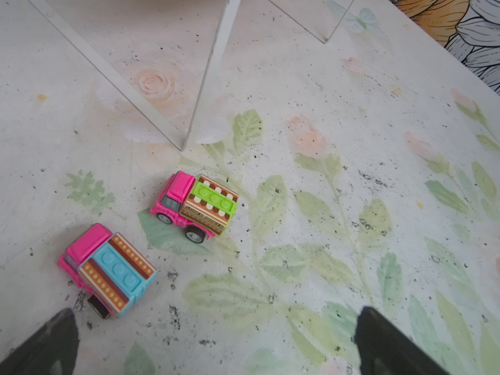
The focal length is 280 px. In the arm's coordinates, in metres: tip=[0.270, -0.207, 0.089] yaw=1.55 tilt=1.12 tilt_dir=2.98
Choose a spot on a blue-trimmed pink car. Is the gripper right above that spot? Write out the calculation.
Blue-trimmed pink car: pixel (109, 269)
Where the gripper would land: (176, 352)
Offset right in the picture ≈ -0.040 m
Offset up in the picture ≈ 0.028 m
Picture right, in the arm's axes = (cos(yaw), sin(yaw)) = (cos(1.55), sin(1.55)) = (0.021, 1.000)
Picture up, in the arm's axes = (-sin(yaw), cos(yaw)) = (-1.000, 0.021)
Move = offset right × picture right + offset up × picture up = -0.040 × (0.021, 1.000) + 0.028 × (-1.000, 0.021) = (-0.029, -0.039) m
New position = tip + move = (0.270, -0.207) + (-0.029, -0.039) = (0.241, -0.246) m
Distance to move = √((-0.029)² + (-0.039)²) = 0.049 m
Lined up (within 0.02 m)? 0.049 ≥ 0.02, so no
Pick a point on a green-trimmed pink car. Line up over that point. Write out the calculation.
Green-trimmed pink car: pixel (196, 206)
Where the gripper would land: (176, 352)
Offset right in the picture ≈ 0.001 m
Offset up in the picture ≈ 0.066 m
Picture right, in the arm's axes = (cos(yaw), sin(yaw)) = (cos(1.55), sin(1.55)) = (0.021, 1.000)
Picture up, in the arm's axes = (-sin(yaw), cos(yaw)) = (-1.000, 0.021)
Move = offset right × picture right + offset up × picture up = 0.001 × (0.021, 1.000) + 0.066 × (-1.000, 0.021) = (-0.066, 0.002) m
New position = tip + move = (0.270, -0.207) + (-0.066, 0.002) = (0.204, -0.205) m
Distance to move = √((-0.066)² + 0.002²) = 0.066 m
Lined up already (within 0.02 m)? 0.066 ≥ 0.02, so no
